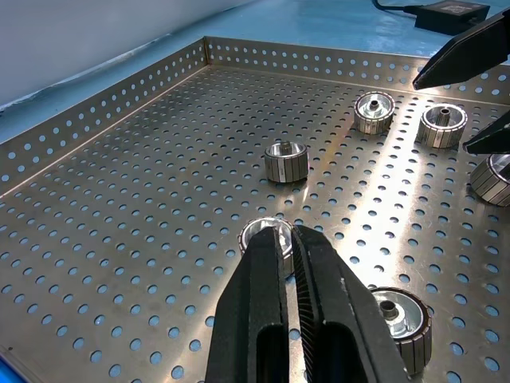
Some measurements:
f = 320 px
Can you tell whether the metal roller @ (285,159) is broader than 0.63 inches?

Yes.

How far is the metal roller @ (285,159) from me, looking through this camera?

9.4 inches.

